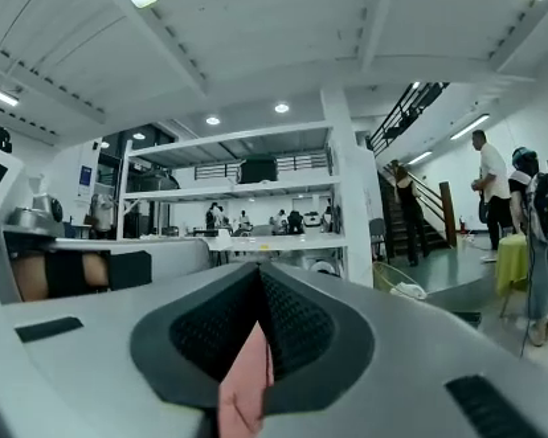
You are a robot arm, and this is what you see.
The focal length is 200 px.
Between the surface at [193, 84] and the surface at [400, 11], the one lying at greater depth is the surface at [193, 84].
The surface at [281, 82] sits one hundred ninety-one centimetres from the camera.
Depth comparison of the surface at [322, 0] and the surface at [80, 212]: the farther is the surface at [80, 212].
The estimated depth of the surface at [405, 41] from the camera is one hundred thirty-eight centimetres.
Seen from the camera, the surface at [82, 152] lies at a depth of three hundred forty-three centimetres.
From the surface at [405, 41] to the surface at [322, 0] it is one hundred eleven centimetres.
